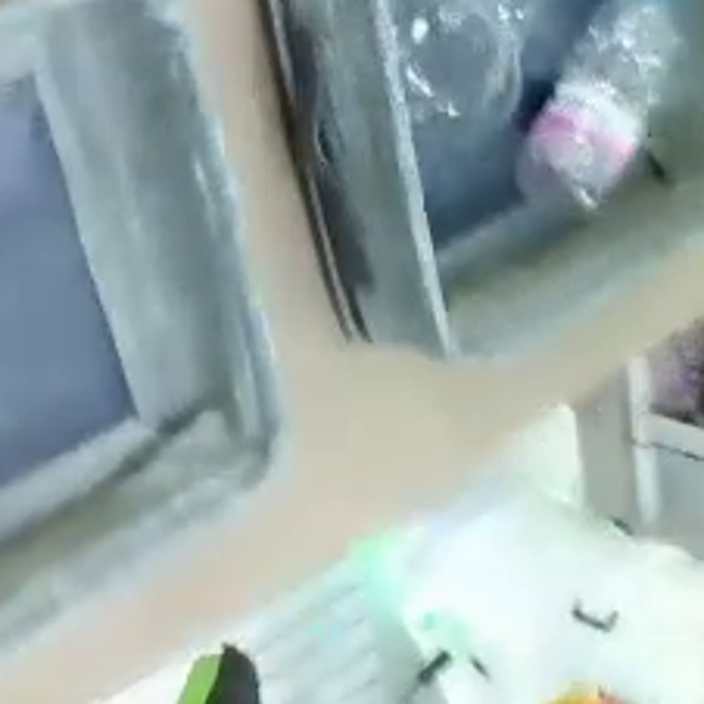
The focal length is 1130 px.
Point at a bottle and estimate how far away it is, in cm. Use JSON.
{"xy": [584, 141], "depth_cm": 59.9}
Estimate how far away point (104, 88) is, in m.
0.425
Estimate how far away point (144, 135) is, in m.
0.434
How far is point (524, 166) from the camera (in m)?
0.623
